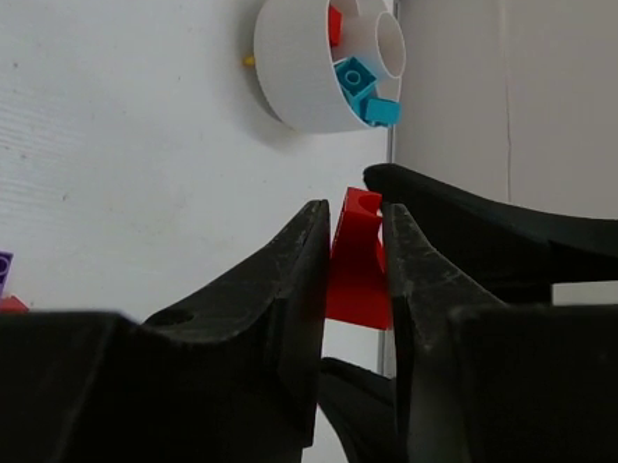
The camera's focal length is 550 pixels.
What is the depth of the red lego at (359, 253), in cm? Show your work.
Physical size ≈ 3.5 cm
Opposite edges: (359, 190), (359, 324)
Size in the image = 324 - 190 = 134 px
Distance = focal length × physical size / size in the image = 550 × 3.5 / 134 = 14.4 cm
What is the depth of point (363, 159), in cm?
68.7
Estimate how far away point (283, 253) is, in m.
0.10
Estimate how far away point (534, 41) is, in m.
0.79
